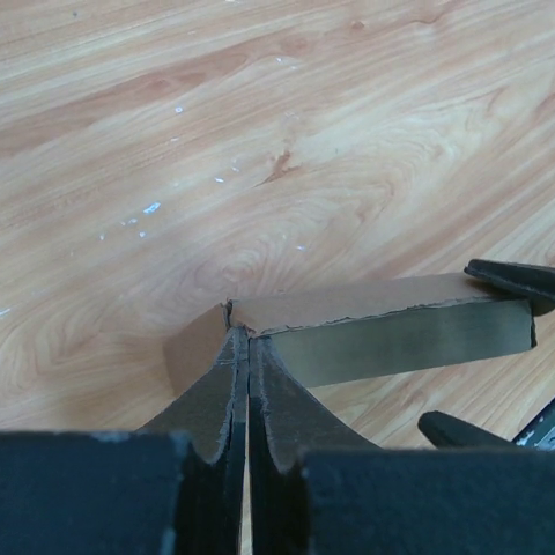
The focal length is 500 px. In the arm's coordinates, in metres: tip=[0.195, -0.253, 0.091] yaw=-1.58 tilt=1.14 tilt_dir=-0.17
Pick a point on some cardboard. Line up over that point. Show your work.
Cardboard: pixel (364, 330)
Where the gripper would land: (186, 356)
Error right in the image ≈ 0.040 m
Error up in the image ≈ 0.005 m
Image right, in the arm's axes = (cos(yaw), sin(yaw)) = (cos(-1.58), sin(-1.58)) = (-0.009, -1.000)
Image up, in the arm's axes = (-sin(yaw), cos(yaw)) = (1.000, -0.009)
Move = error right · image right + error up · image up = 0.040 · (-0.009, -1.000) + 0.005 · (1.000, -0.009) = (0.005, -0.040) m
New position = tip + move = (0.195, -0.253) + (0.005, -0.040) = (0.200, -0.293) m
Length of the move = √(0.005² + (-0.040)²) = 0.040 m
Lined up already (within 0.02 m)? 0.040 ≥ 0.02, so no
